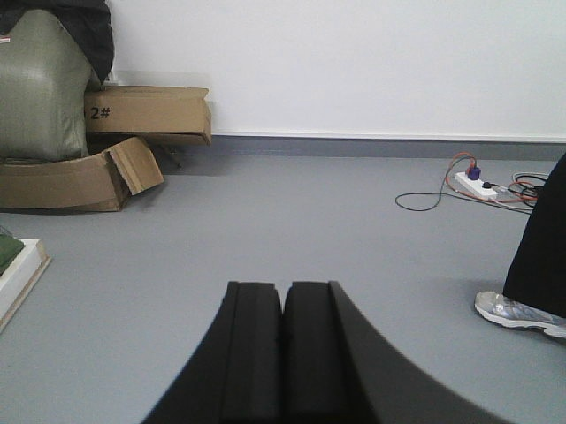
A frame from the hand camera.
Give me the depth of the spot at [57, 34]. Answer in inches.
66.9 inches.
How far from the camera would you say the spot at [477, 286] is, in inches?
58.0 inches.
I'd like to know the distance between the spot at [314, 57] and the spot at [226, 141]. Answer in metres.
0.614 metres.
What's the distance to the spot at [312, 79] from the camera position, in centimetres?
210.0 centimetres.
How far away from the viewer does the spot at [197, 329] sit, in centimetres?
128.8 centimetres.
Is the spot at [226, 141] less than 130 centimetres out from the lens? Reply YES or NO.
NO.
